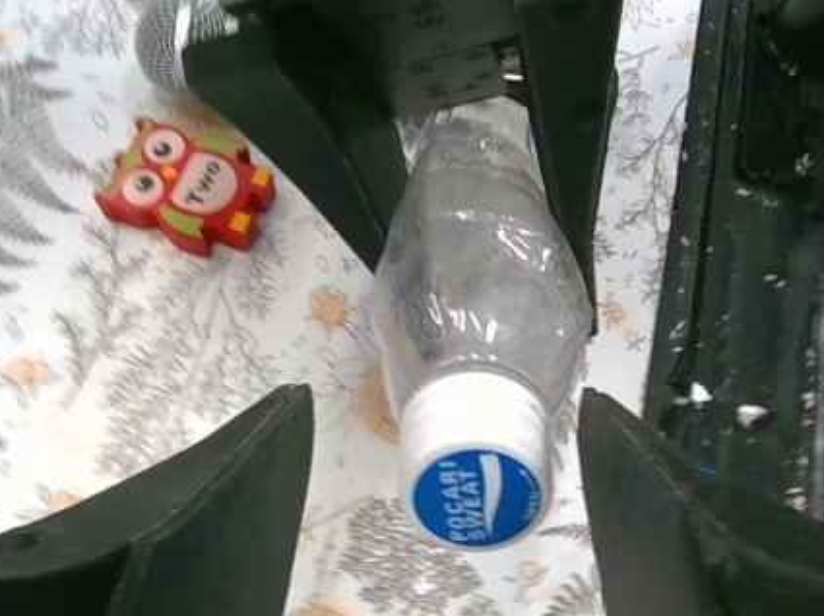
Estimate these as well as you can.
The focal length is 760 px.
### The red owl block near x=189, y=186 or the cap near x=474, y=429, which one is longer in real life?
red owl block

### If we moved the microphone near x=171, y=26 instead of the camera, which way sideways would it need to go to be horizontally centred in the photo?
right

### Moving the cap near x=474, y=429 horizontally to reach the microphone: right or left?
left

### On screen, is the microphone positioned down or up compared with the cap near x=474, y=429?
up

